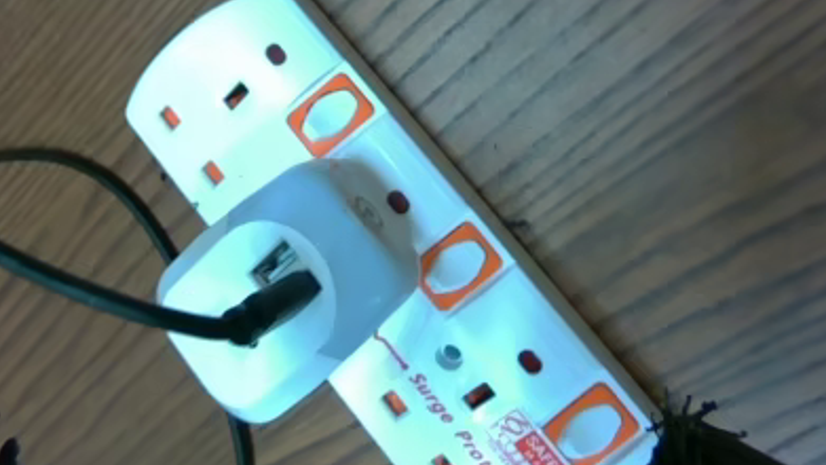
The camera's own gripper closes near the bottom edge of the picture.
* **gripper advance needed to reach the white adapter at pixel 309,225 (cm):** 7.3
